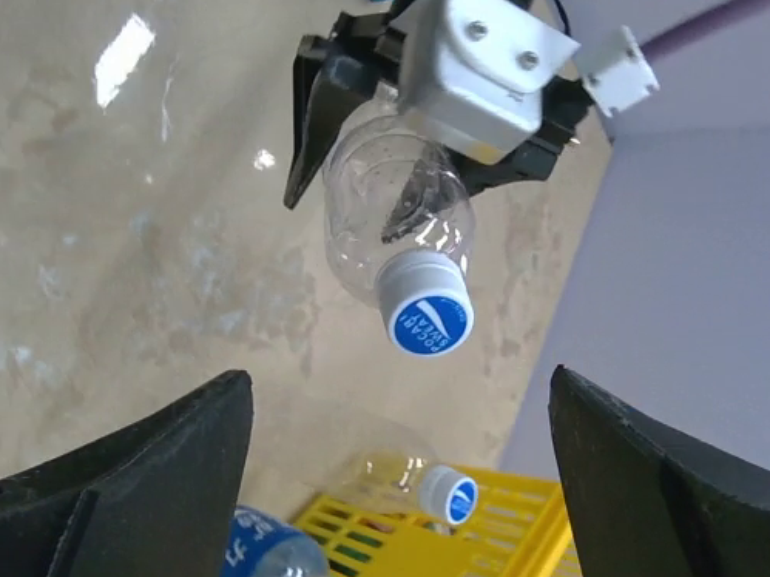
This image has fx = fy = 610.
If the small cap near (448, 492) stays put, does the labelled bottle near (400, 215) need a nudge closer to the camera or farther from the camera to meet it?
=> farther
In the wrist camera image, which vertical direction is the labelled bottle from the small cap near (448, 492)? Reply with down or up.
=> up
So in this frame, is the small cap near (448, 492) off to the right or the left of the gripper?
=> right
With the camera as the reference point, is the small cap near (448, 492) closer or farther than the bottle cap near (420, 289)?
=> farther
